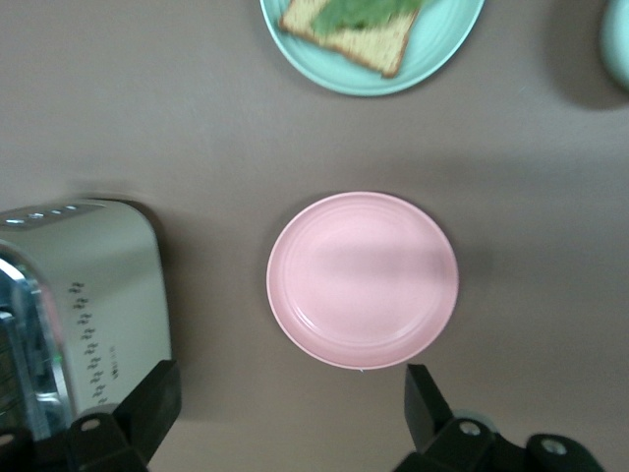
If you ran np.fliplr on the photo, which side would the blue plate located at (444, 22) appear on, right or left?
left
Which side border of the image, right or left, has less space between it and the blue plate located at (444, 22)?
right
